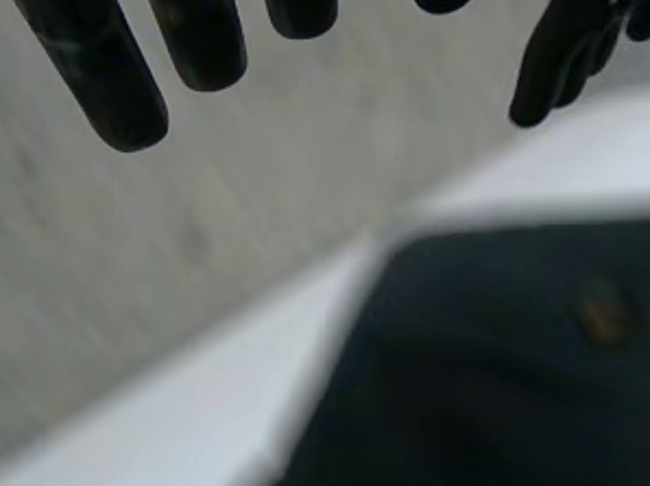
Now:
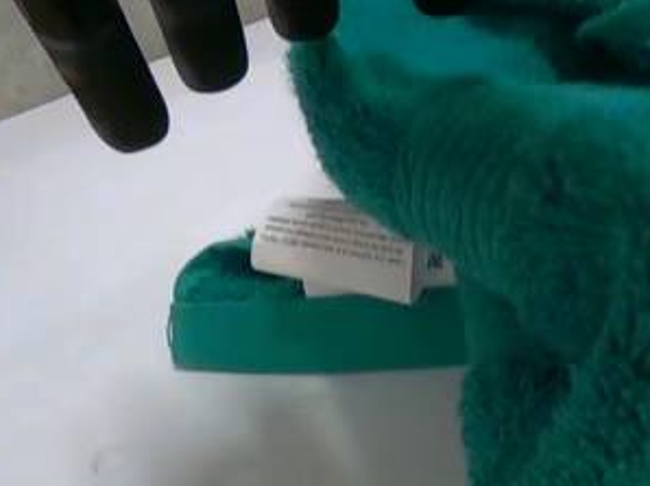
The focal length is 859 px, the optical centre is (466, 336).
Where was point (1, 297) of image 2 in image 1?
out of view
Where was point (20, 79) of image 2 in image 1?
out of view
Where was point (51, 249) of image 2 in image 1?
out of view
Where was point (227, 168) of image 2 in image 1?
out of view
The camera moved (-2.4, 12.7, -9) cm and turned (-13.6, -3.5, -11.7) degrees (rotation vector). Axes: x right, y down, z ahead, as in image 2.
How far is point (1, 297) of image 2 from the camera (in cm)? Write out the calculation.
Match in image 1: out of view, so can't triangulate
Depth: about 32.5 cm
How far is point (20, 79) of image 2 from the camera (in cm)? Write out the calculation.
Match in image 1: out of view, so can't triangulate
Depth: about 63.5 cm
